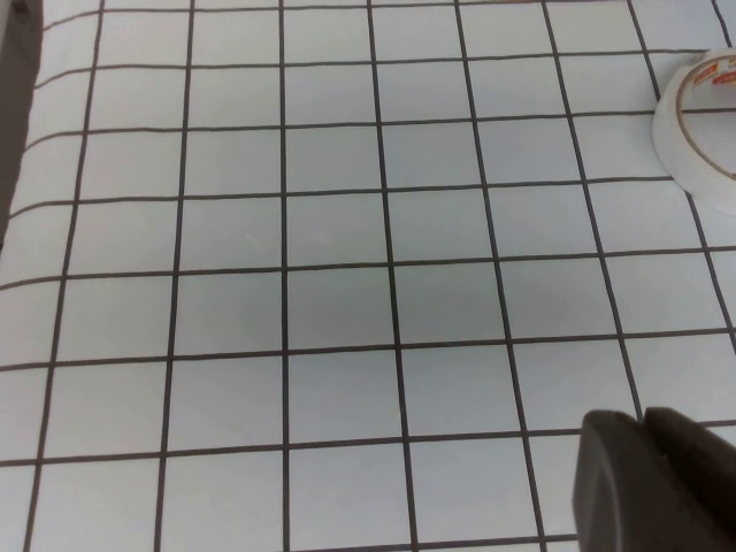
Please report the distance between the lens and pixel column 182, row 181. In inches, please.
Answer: About 14.3 in.
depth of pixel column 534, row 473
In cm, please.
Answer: Its depth is about 29.9 cm.
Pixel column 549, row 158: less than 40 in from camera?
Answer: yes
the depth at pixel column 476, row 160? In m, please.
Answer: That's 0.373 m.
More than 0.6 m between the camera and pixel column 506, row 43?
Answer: no
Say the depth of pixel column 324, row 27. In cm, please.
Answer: It's roughly 41.6 cm from the lens.
